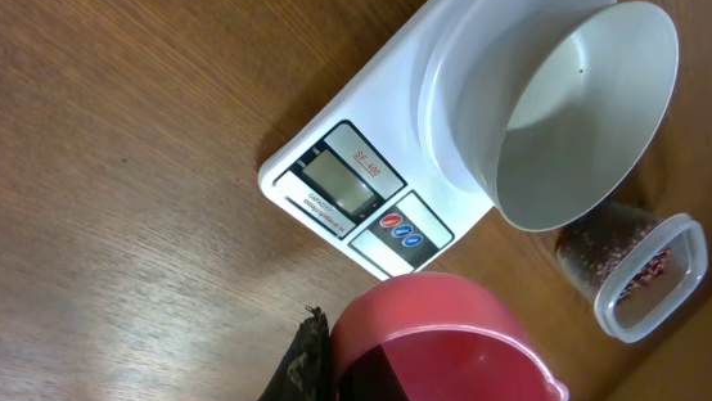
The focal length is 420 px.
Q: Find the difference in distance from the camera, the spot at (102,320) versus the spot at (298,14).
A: Just about 0.036 m.
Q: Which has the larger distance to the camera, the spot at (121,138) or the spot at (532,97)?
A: The spot at (532,97) is further.
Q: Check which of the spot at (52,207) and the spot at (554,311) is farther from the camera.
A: The spot at (554,311) is the farther one.
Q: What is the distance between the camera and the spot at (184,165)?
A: The camera is 0.215 m from the spot at (184,165).
